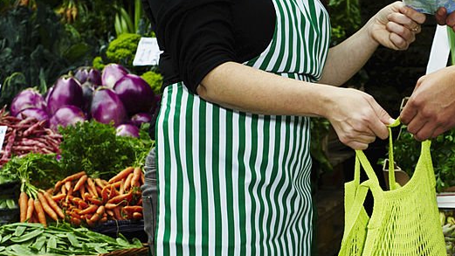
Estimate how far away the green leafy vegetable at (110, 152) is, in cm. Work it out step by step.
Endpoints: (60, 145), (149, 149)
Actual size ≈ 31.4 cm
Size in the image = √((149 - 60)² + (149 - 145)²) = 89 px
Focal length ≈ 830 px
Depth = focal length × actual size / size in the image = 830 × 31.4 / 89 = 292.8 cm
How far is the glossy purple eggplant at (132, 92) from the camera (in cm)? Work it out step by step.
Endpoints: (124, 75), (148, 113)
Actual size ≈ 18.8 cm
Size in the image = √((148 - 124)² + (113 - 75)²) = 45 px
Depth = focal length × actual size / size in the image = 830 × 18.8 / 45 = 346.8 cm
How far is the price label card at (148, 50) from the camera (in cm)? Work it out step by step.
Endpoints: (146, 37), (146, 66)
Actual size ≈ 12.6 cm
Size in the image = 66 - 37 = 29 px
Depth = focal length × actual size / size in the image = 830 × 12.6 / 29 = 360.6 cm
